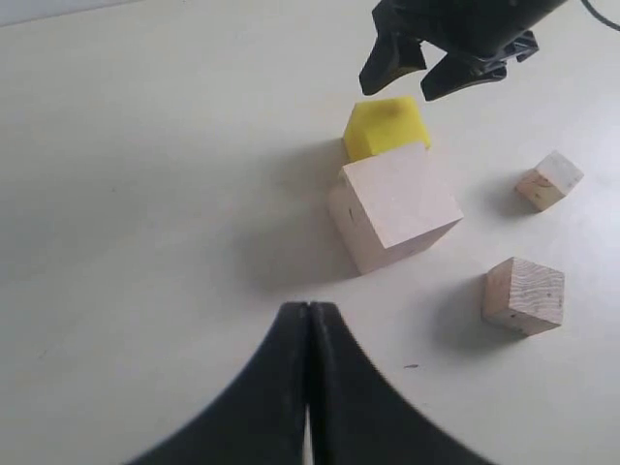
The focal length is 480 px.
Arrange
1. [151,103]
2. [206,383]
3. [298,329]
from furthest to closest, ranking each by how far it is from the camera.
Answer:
[151,103], [206,383], [298,329]

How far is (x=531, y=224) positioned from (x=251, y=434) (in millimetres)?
503

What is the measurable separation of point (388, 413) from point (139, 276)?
0.39m

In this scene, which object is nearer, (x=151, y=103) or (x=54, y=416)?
(x=54, y=416)

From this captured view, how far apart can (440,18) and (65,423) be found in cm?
41.9

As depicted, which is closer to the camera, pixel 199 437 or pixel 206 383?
pixel 199 437

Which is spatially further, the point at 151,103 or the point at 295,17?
the point at 295,17

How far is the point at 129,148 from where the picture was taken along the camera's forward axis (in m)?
0.48

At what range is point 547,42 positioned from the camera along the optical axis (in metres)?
0.62

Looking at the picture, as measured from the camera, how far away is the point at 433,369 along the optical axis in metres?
0.43

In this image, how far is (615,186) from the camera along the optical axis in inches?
21.27

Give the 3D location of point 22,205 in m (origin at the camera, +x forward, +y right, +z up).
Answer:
(0.438, -0.260, 0.004)

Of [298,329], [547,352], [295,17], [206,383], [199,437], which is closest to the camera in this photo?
[199,437]

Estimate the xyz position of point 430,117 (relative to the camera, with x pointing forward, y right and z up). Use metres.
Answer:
(0.546, 0.140, 0.106)

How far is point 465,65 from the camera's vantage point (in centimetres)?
39.0

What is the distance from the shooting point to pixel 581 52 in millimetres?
621

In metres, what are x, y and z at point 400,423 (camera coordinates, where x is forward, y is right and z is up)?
(0.068, 0.013, -0.030)

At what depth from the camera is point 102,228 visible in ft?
1.44

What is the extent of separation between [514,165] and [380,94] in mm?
170

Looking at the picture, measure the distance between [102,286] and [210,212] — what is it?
0.11 meters

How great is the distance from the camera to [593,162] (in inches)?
21.67

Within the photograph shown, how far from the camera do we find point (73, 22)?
53.1cm

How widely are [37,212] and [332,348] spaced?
16.85 inches
